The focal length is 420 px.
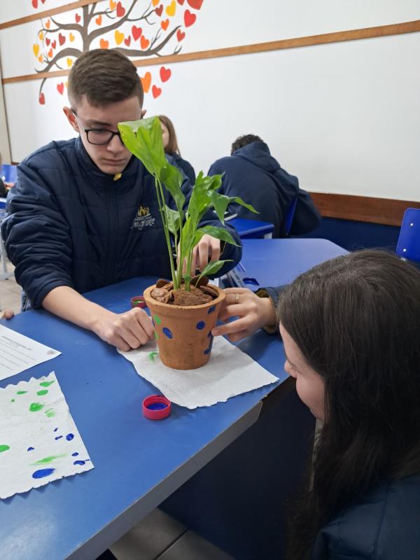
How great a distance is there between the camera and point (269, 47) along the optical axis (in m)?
3.12

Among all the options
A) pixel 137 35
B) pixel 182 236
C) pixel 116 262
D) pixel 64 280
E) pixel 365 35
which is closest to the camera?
pixel 182 236

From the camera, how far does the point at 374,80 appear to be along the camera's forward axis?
2713mm

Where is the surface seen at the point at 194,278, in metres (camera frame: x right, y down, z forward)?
(-0.03, 0.00, 0.86)

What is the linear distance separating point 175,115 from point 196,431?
12.1 feet

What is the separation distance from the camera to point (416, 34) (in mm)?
2502

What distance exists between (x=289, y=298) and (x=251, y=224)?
1692 millimetres

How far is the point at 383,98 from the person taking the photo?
270 centimetres

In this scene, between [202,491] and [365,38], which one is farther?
[365,38]

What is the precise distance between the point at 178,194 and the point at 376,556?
0.60m

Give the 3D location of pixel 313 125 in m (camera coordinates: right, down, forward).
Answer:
(0.75, -1.12, 3.04)

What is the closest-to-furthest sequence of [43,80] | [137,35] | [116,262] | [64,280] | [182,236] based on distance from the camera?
1. [182,236]
2. [64,280]
3. [116,262]
4. [137,35]
5. [43,80]

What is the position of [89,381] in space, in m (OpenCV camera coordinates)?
(-0.22, 0.18, 0.75)

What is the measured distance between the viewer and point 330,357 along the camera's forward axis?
1.87 feet

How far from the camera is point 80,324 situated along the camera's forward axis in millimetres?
938

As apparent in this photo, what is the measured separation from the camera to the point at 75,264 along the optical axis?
1.22 meters

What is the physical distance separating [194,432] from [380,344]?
0.30 metres

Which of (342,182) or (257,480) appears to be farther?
(342,182)

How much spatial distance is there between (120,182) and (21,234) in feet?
1.09

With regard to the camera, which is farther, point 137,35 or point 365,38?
point 137,35

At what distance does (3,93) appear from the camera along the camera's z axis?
5578mm

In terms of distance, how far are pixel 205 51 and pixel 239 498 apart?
11.2 ft

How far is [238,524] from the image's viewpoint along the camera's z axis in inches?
48.4
